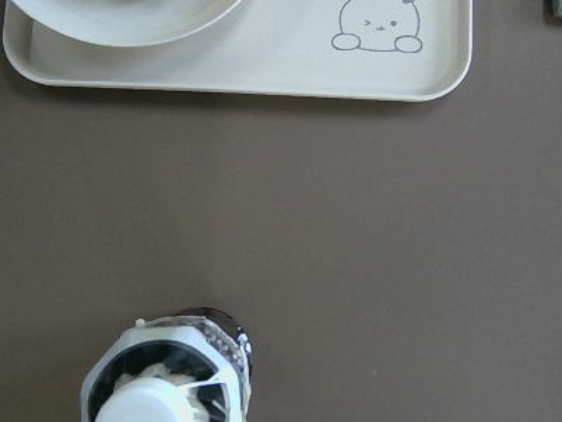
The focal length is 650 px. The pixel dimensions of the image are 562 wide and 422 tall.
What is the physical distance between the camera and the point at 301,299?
0.414 metres

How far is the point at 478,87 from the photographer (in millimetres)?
433

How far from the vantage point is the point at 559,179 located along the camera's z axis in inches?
16.81

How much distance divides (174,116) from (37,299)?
5.84 inches

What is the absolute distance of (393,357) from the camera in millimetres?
411

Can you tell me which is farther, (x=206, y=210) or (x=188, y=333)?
(x=206, y=210)

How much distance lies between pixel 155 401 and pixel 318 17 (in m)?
0.307

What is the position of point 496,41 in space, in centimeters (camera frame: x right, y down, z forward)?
(14.4, -11.4, 43.7)

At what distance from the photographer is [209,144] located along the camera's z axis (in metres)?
0.425

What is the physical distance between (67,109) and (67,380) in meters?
0.177

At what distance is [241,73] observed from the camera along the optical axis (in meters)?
0.428

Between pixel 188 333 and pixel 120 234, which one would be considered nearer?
pixel 188 333

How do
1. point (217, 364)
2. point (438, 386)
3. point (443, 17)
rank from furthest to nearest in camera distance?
point (443, 17)
point (438, 386)
point (217, 364)

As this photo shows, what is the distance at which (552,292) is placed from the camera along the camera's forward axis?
41.8 cm

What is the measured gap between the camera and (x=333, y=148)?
42.6 cm

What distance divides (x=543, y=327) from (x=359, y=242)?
0.125m

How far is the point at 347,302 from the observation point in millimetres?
414

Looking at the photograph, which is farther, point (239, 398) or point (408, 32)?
point (408, 32)

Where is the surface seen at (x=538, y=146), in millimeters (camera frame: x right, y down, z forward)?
(168, -43, 429)

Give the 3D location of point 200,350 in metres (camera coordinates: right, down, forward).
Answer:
(-0.031, 0.053, 0.246)

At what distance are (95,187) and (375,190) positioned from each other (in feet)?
0.600

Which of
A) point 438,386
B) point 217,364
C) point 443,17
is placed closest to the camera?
point 217,364

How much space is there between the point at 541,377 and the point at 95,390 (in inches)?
11.39
